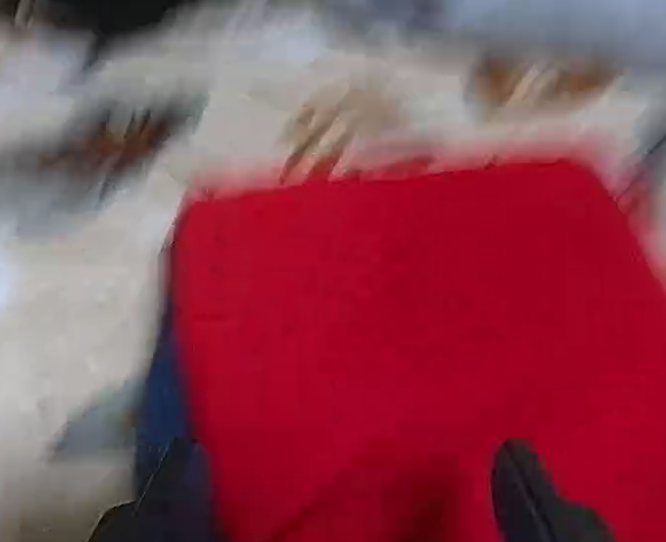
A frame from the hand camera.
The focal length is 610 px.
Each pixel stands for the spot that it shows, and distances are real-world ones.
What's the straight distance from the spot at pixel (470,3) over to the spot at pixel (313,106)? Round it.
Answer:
About 0.13 m.
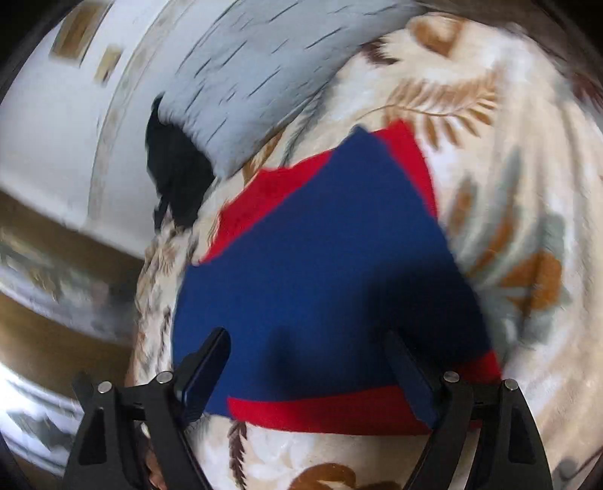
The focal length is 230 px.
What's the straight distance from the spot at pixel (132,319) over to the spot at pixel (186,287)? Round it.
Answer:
About 1.15 m.
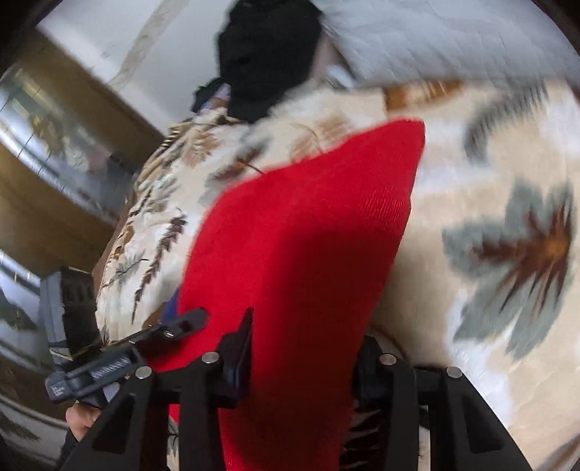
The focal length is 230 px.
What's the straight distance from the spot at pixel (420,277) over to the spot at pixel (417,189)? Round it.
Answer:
About 0.08 m.
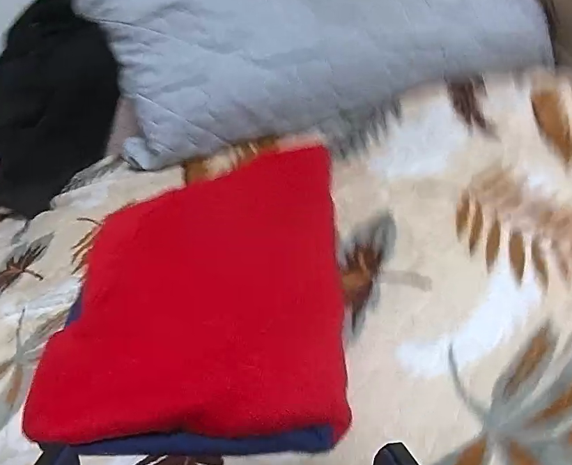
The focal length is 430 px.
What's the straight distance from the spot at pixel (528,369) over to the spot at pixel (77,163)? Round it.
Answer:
About 0.64 m.
